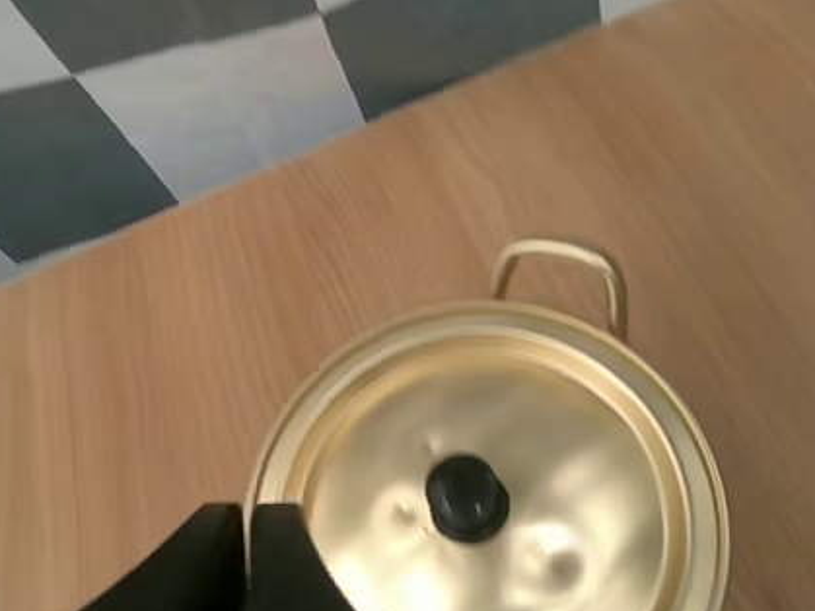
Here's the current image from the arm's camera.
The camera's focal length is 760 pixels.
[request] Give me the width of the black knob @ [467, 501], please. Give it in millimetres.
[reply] approximately 25 mm
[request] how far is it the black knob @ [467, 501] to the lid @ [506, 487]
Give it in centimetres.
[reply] approximately 3.0 cm
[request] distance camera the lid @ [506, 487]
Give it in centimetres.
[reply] approximately 27.1 cm
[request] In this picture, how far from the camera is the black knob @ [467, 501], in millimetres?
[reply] approximately 248 mm
